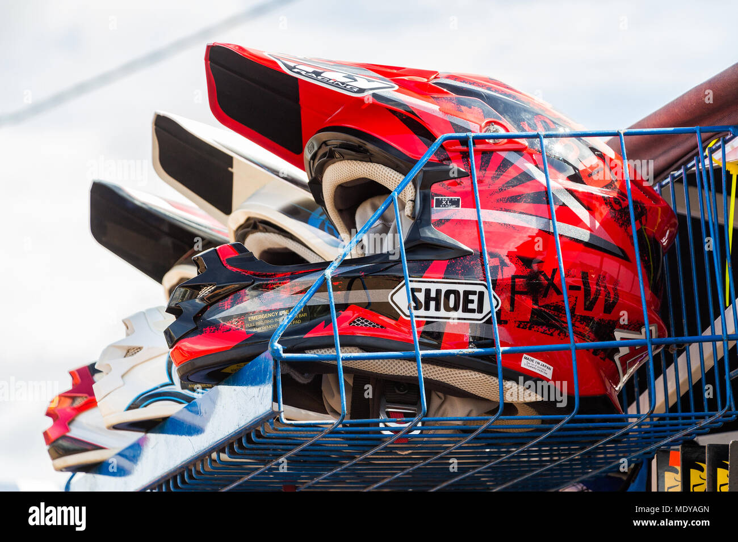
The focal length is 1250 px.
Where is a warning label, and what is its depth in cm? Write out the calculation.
Pixel: (271, 319)
Edges: (245, 323), (307, 313)
Size in pixels = sqrt((307 - 245)^2 + (323 - 313)^2) = 63 px
True size: about 4.5 cm
Distance = focal length * true size / size in pixels = 1250 * 4.5 / 63 = 89.3 cm
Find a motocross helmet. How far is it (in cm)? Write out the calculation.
Pixel: (435, 239)
Edges: (217, 117), (659, 287)
Size in pixels = sqrt((659 - 217)^2 + (287 - 117)^2) = 474 px
True size: about 35.2 cm
Distance = focal length * true size / size in pixels = 1250 * 35.2 / 474 = 92.8 cm
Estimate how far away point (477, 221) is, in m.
0.909
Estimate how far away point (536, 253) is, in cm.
90.7
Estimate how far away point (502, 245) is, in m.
0.905
